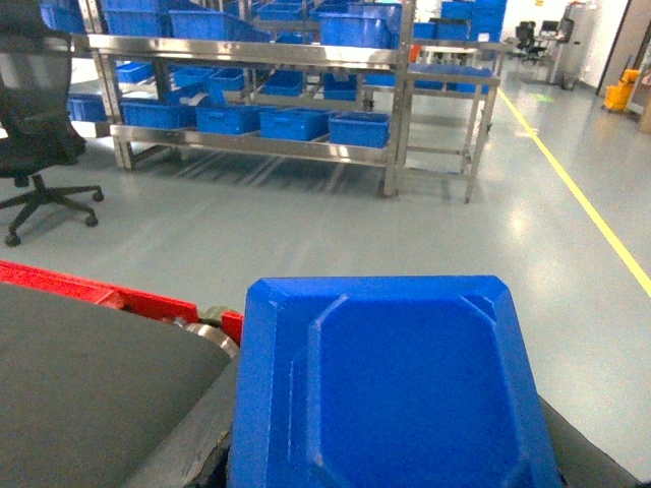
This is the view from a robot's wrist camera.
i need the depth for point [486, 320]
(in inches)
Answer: around 2.6 in
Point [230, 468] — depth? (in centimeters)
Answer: around 6.0 cm
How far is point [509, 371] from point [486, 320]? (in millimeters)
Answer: around 8 mm
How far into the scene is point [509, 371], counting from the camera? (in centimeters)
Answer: around 6.2 cm
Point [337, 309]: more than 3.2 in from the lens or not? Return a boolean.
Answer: false
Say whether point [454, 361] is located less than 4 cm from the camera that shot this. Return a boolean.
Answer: false
